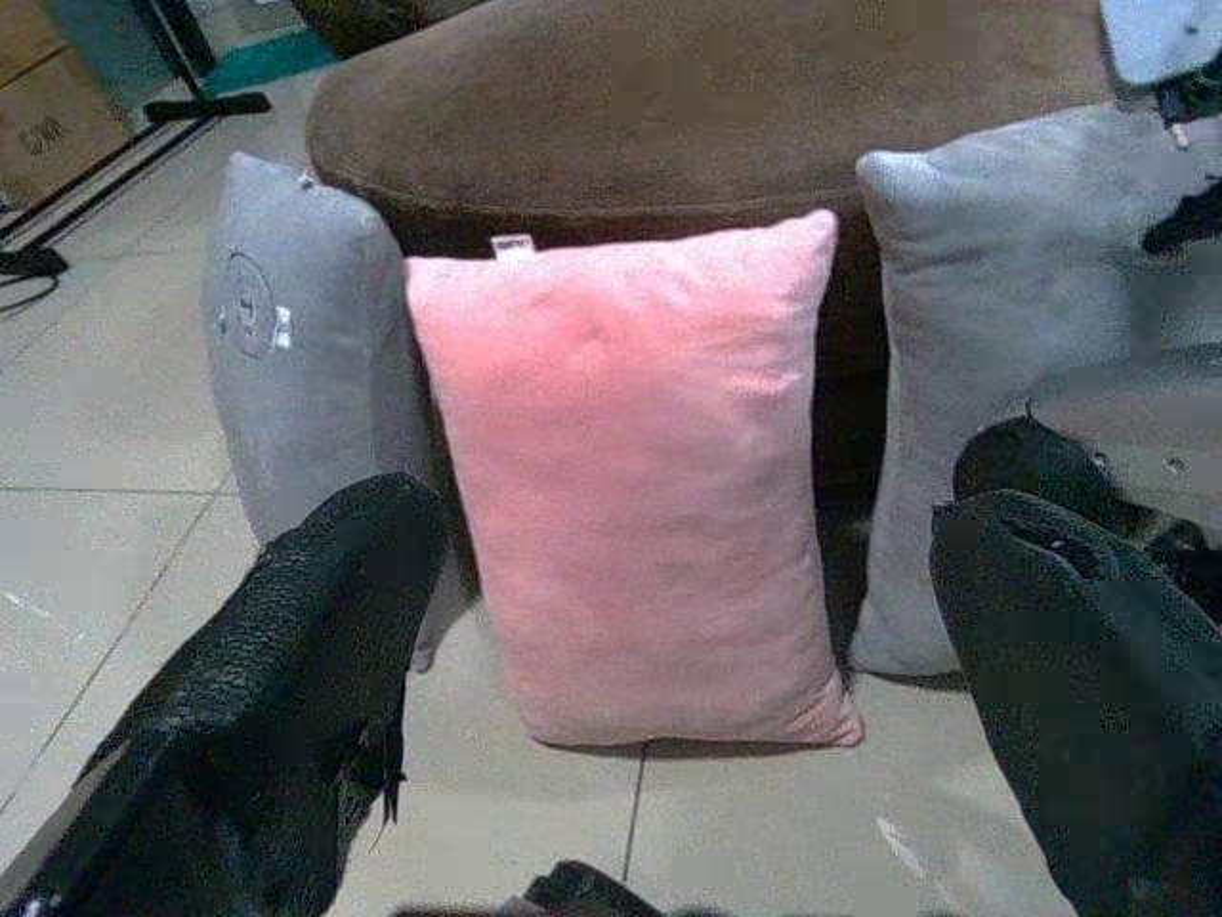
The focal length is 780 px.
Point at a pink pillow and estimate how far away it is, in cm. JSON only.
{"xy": [621, 386], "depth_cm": 46.3}
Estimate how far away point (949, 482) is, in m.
0.485
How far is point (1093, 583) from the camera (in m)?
0.072
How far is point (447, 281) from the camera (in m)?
0.512
